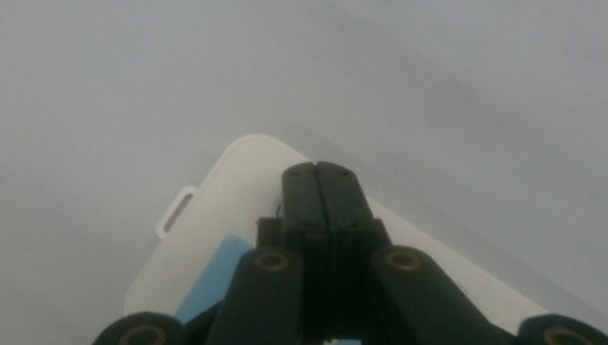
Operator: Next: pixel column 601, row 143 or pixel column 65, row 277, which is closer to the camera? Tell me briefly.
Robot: Pixel column 65, row 277 is nearer.
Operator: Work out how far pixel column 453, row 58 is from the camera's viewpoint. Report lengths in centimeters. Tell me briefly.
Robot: About 17.3 cm from the camera.
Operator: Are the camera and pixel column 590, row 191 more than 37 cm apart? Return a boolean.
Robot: False
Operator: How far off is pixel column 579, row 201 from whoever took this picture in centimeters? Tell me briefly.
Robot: 16.8 cm, roughly.
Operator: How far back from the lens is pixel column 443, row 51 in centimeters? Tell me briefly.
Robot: 17.3 cm.
